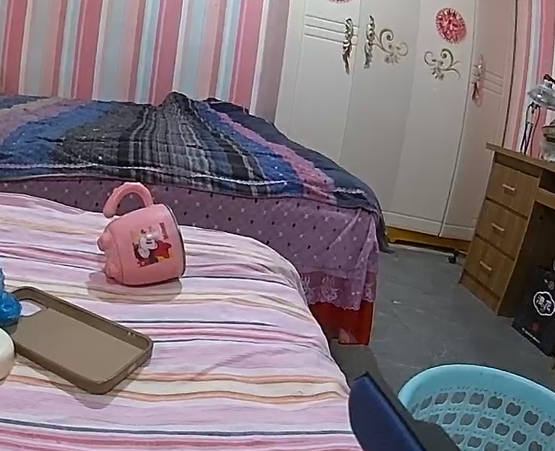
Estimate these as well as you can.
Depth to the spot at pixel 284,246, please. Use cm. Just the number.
106.1
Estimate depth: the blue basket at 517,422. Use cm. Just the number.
37.7
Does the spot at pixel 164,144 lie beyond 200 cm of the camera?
No
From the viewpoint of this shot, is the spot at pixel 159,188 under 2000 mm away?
Yes
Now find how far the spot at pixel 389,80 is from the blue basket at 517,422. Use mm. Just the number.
2334
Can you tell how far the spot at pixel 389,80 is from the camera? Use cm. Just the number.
243.9
